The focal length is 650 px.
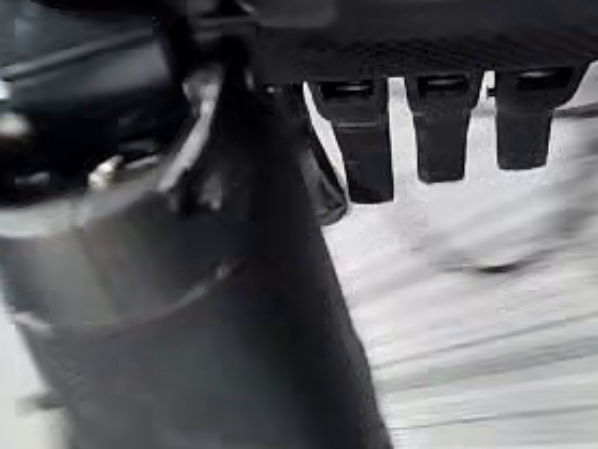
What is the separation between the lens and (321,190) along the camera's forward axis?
0.119 m

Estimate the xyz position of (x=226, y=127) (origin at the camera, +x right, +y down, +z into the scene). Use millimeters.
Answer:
(-6, -9, 59)

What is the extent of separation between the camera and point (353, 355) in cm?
7.6

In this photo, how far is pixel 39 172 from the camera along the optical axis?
0.205 ft

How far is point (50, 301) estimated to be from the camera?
0.060 m

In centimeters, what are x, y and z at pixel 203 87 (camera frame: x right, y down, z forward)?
(-0.8, -1.2, 5.9)

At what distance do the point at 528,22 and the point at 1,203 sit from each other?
49mm

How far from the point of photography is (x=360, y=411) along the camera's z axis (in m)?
0.075

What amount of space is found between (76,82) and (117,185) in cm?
1.0

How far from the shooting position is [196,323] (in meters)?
0.061

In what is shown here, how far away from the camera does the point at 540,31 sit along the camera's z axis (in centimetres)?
6.0

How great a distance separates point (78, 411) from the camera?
0.067m

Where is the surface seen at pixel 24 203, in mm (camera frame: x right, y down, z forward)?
(-23, -2, 58)

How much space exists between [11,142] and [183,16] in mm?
20

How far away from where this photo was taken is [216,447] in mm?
68
